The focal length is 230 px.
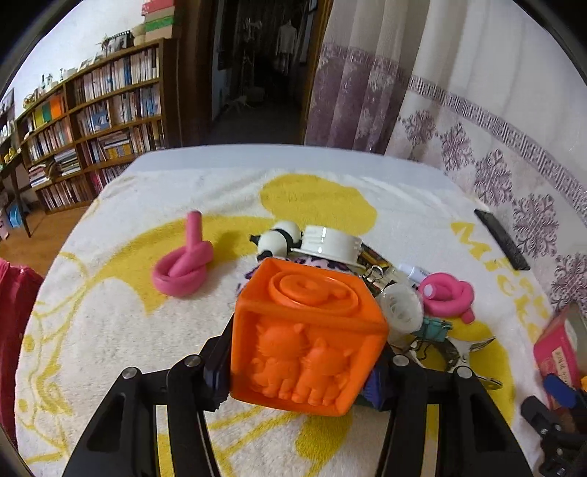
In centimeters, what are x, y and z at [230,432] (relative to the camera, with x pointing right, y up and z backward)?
(-4.2, -11.0, -10.7)

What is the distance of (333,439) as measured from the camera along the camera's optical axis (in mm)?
110

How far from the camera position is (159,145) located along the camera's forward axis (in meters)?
1.147

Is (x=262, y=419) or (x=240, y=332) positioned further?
(x=262, y=419)

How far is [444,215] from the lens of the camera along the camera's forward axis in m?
0.322

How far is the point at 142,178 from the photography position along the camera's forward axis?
0.986ft

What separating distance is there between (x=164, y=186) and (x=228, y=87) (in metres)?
3.628

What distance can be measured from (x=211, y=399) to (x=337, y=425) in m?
0.101

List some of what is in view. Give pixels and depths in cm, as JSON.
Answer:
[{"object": "orange embossed cube", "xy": [308, 334], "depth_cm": 7.1}, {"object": "pink foam knot", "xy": [446, 297], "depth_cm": 17.9}, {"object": "white cap", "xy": [330, 246], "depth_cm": 16.8}, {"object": "yellow-and-white towel", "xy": [110, 330], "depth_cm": 13.4}]

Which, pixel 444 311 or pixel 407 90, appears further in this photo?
pixel 407 90

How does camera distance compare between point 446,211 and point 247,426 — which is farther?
point 446,211

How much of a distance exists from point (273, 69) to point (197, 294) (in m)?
4.168

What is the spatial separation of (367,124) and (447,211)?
1.240 ft

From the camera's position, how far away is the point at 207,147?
1.341 feet

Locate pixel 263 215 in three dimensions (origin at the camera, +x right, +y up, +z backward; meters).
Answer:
(-0.039, 0.050, -0.258)

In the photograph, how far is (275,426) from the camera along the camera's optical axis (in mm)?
114

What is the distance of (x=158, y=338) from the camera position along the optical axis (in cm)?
14.3

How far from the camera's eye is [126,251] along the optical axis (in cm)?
19.2
